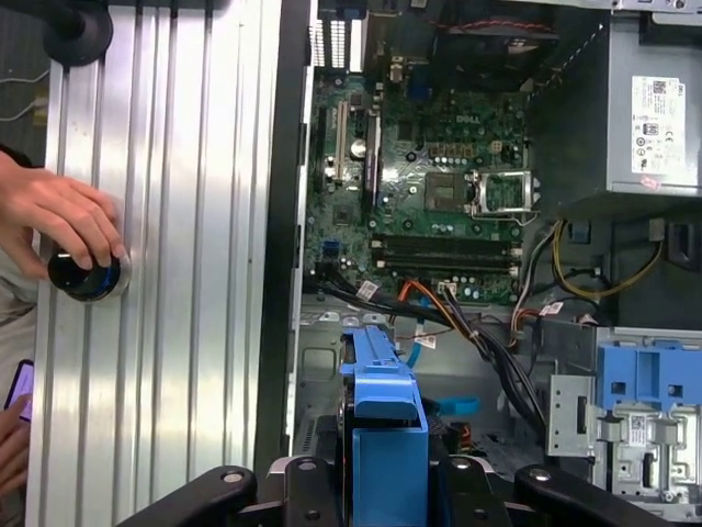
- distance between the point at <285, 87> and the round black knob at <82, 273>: 11in.
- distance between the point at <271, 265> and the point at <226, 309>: 8in.
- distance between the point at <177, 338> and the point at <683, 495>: 19in.
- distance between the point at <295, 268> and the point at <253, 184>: 8in.
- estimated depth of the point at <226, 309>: 19in.
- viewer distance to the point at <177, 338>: 19in.
